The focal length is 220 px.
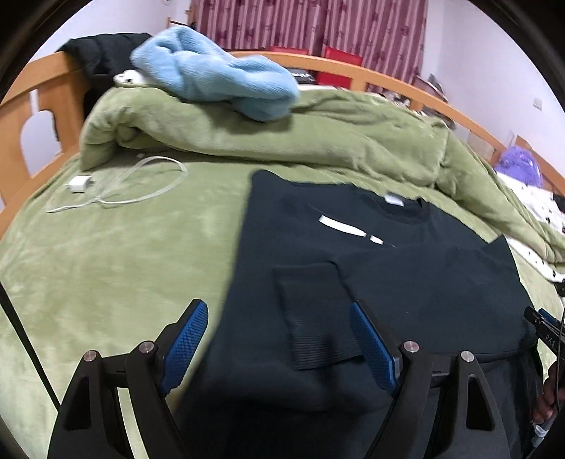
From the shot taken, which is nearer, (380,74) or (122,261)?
(122,261)

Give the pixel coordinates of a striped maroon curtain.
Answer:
[311,25]

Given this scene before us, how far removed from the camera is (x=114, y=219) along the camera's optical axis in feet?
0.835

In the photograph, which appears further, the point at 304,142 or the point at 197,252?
the point at 304,142

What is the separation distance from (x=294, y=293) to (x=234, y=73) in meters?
0.357

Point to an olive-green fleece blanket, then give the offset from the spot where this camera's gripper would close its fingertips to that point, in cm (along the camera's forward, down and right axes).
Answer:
(117, 254), offset (8.3, -2.4, -20.0)

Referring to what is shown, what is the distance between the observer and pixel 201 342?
16.6cm

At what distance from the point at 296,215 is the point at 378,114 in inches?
16.12

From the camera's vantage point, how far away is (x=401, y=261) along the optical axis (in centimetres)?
23.1

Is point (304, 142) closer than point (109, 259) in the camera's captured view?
No

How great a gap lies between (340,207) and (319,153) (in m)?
0.151

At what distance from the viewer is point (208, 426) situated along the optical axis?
10.8 cm

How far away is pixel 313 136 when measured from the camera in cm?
39.0

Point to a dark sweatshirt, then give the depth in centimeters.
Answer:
(417,278), 21.9 centimeters

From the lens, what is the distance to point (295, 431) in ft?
0.370

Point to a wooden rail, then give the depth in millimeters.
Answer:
(393,84), 596 millimeters

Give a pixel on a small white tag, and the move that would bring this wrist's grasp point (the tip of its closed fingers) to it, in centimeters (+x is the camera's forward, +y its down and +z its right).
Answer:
(395, 200), offset (20.9, -11.5, 20.6)

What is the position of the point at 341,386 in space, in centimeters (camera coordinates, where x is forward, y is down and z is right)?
(13.6, 10.7, 4.7)

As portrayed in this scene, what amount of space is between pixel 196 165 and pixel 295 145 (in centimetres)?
19.3

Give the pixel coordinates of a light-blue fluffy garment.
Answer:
[219, 81]

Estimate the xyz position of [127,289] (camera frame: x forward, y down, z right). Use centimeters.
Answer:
(18.7, 4.7, -16.1)

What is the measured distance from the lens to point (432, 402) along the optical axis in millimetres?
123

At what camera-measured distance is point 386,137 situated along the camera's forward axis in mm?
419
